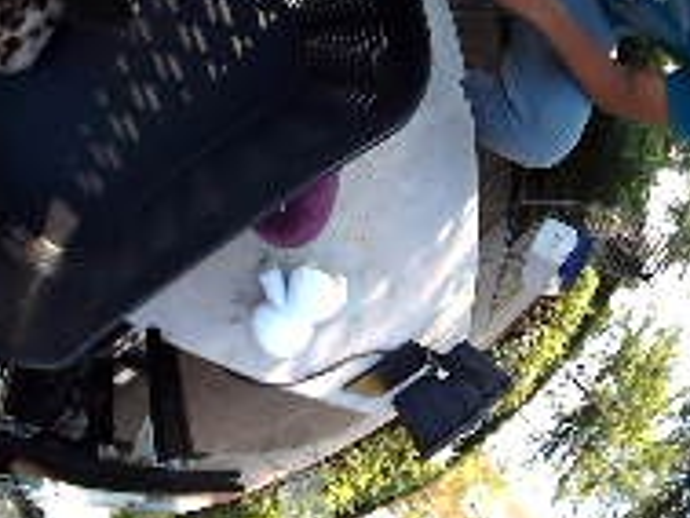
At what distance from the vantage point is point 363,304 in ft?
1.74

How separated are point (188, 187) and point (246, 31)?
14.3cm

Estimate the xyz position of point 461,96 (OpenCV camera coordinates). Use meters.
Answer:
(0.187, -0.237, 0.364)

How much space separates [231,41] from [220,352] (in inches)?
17.17

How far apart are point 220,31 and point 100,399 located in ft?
2.27

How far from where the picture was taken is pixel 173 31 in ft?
0.46

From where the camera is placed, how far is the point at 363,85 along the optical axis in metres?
0.17

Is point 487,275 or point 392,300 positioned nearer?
point 392,300

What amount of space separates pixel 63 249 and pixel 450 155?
538 millimetres

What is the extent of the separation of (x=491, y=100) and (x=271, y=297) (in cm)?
51.0

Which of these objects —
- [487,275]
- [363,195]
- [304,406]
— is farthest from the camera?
[487,275]

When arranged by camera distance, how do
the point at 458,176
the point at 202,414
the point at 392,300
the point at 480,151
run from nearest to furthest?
the point at 458,176
the point at 392,300
the point at 480,151
the point at 202,414

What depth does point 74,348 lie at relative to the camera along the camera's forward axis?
0.419 ft

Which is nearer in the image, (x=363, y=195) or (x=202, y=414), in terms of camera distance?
(x=363, y=195)

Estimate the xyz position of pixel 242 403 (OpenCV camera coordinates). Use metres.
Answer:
(-0.607, 0.926, 1.547)

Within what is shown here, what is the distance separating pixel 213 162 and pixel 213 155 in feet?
0.05

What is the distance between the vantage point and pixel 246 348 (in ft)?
1.46

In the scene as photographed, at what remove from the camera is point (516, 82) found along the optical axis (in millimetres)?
393

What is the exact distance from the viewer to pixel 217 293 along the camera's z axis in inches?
13.21

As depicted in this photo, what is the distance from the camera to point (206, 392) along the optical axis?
129.2 centimetres

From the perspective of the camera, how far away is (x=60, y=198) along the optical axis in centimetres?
15.9

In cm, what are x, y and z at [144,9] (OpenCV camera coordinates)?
(-14.1, -19.0, 11.7)
